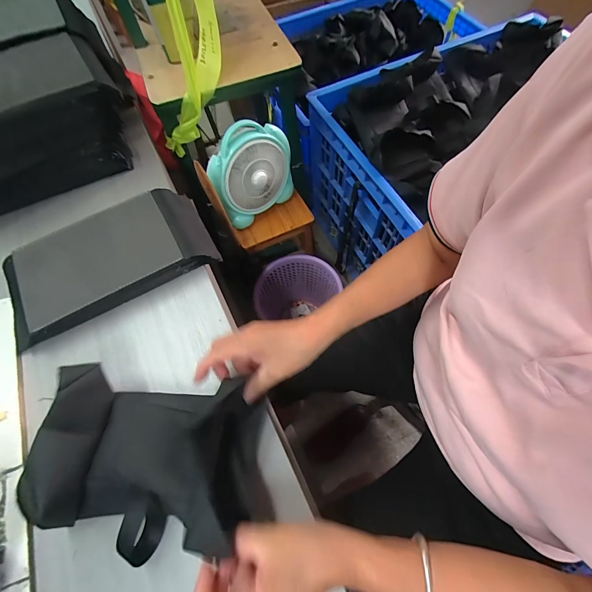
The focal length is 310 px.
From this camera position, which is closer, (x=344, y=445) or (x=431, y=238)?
(x=431, y=238)

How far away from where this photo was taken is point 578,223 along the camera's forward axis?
0.612 feet

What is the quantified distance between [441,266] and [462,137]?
563mm

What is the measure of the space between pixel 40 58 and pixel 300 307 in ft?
3.04

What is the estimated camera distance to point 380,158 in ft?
2.36

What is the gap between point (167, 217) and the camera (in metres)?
0.49

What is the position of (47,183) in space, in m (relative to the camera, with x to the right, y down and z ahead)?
(-0.415, -0.188, 0.521)

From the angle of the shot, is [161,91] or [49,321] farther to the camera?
[161,91]

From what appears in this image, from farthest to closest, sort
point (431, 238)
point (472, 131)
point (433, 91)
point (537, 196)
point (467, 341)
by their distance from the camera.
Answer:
point (433, 91) > point (472, 131) > point (431, 238) > point (467, 341) > point (537, 196)

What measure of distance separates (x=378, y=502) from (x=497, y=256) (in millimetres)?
443

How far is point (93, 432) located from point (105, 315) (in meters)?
0.18

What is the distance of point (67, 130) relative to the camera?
47.5cm

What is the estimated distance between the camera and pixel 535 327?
21.4 cm

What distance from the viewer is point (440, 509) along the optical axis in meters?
0.48

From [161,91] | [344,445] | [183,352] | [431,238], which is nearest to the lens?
[431,238]

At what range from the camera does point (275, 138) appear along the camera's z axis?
30.12 inches

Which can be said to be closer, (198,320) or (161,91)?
(198,320)

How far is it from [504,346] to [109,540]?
0.46 metres

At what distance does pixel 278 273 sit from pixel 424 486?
710 millimetres

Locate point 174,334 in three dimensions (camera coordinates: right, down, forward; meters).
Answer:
(-0.172, 0.055, 0.442)

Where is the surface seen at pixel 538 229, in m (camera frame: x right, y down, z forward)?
(0.162, -0.044, 0.208)

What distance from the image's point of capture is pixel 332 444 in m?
0.96

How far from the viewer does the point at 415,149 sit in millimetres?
724
